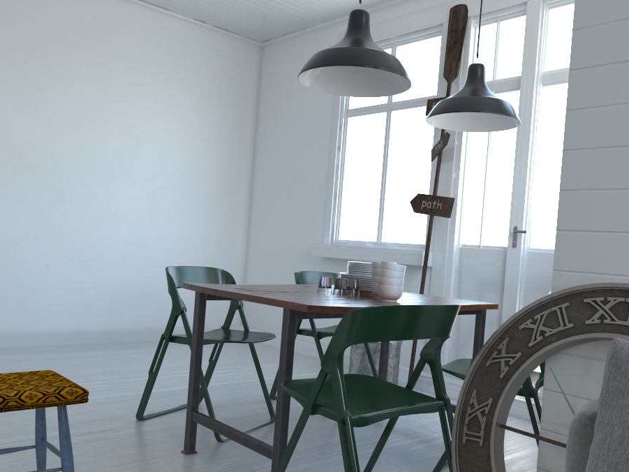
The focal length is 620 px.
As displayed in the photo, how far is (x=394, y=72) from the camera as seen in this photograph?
10.9 feet

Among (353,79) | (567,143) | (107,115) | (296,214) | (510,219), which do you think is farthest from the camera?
(296,214)

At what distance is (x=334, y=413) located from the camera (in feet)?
7.65

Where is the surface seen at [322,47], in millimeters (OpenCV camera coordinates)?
(94, -2086, 6943)

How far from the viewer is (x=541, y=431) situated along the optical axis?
7.45ft

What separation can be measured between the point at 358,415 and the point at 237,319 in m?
5.55

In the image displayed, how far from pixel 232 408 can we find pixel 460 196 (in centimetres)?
269

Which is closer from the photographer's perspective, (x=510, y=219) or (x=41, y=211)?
(x=510, y=219)

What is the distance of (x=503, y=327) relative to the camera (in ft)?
7.63

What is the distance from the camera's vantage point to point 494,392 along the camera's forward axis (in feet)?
7.56

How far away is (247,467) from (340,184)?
3.91m

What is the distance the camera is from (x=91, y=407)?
4.11 m

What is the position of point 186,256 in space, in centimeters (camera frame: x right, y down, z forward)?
(-149, 24, 721)

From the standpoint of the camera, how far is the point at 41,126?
20.0ft

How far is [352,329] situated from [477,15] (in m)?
4.11

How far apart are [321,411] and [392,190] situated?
13.0 feet

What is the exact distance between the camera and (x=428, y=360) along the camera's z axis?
2.71 meters

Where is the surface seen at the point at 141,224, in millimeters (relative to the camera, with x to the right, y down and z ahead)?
(-1900, -125, 6821)

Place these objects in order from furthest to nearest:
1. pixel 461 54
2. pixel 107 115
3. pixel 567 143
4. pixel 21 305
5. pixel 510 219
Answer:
pixel 107 115 → pixel 21 305 → pixel 461 54 → pixel 510 219 → pixel 567 143

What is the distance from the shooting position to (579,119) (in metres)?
2.26

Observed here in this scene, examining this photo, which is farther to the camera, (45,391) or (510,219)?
(510,219)

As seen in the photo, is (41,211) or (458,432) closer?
(458,432)

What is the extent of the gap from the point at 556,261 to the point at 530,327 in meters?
0.26
